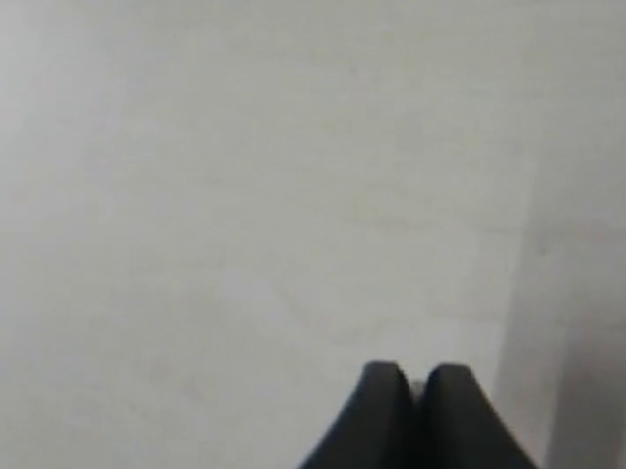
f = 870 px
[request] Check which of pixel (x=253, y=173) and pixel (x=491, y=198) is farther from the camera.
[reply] pixel (x=253, y=173)
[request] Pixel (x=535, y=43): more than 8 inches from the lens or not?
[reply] no
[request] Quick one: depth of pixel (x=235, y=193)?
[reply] 7.4 inches
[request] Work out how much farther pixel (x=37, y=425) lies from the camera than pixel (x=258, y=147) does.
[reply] 2.0 inches
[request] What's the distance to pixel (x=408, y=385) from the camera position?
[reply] 4.3 inches
